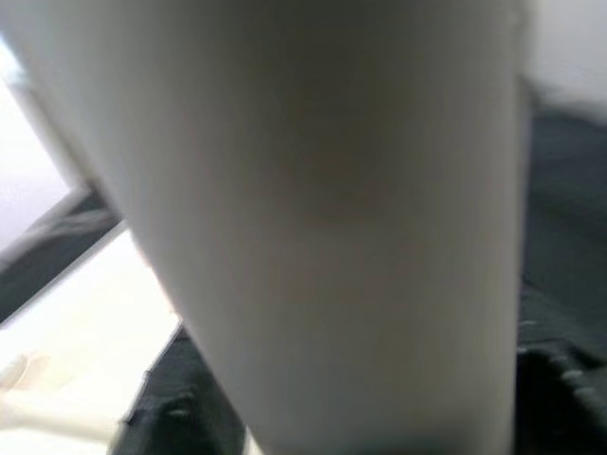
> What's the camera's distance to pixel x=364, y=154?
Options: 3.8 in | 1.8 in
1.8 in
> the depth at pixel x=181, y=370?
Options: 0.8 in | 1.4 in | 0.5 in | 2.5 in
2.5 in
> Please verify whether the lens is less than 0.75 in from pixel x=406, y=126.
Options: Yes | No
No
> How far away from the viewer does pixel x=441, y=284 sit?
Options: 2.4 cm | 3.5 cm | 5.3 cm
5.3 cm
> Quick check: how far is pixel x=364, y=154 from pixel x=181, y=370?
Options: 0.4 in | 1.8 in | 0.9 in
1.8 in
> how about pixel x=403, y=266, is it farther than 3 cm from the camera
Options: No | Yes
Yes
